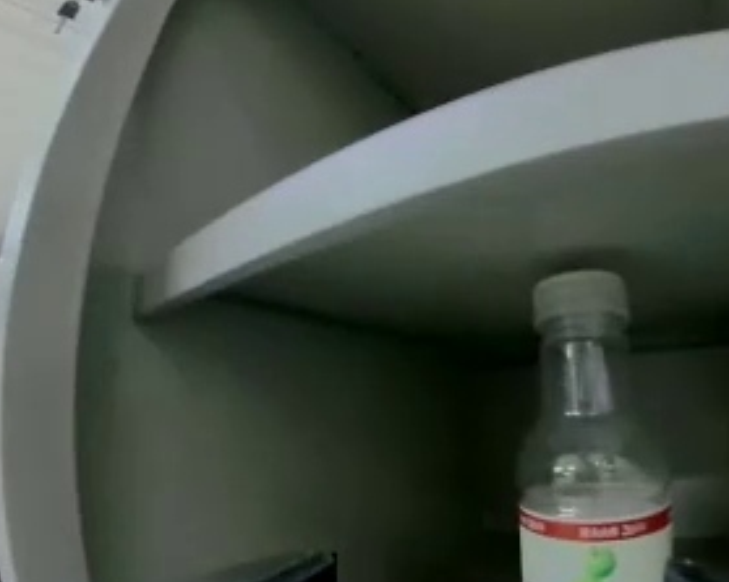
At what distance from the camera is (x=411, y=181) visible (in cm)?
8.5

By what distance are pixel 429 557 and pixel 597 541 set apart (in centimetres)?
24.3

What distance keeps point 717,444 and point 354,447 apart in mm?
322

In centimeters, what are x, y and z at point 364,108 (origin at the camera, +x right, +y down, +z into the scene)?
(-0.5, -15.7, 34.0)

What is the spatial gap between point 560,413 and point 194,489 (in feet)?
0.525

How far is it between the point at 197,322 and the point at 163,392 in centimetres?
3.5

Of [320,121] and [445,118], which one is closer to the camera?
[445,118]

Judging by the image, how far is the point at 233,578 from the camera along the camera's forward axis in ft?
0.207

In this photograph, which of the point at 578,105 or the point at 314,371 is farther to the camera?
the point at 314,371

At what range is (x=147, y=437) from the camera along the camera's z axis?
151 millimetres

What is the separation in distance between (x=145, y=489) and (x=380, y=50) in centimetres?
35.5

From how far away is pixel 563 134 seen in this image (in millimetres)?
65

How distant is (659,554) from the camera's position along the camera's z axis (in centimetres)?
9.1

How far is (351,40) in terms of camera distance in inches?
12.89

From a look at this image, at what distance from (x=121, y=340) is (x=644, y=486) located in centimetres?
20.4

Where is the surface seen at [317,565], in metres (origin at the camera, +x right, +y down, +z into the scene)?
(-0.013, 0.058, 0.075)

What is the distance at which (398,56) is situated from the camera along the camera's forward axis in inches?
13.35

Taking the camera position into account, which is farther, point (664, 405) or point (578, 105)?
point (664, 405)

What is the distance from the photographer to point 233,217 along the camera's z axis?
12.7 centimetres

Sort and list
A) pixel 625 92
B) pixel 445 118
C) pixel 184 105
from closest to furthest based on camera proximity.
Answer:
pixel 625 92 < pixel 445 118 < pixel 184 105

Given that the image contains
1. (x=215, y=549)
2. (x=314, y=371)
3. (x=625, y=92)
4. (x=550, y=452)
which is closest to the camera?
(x=625, y=92)

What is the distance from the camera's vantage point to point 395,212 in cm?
9.1

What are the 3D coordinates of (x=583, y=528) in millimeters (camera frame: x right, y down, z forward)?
(71, 81, 103)
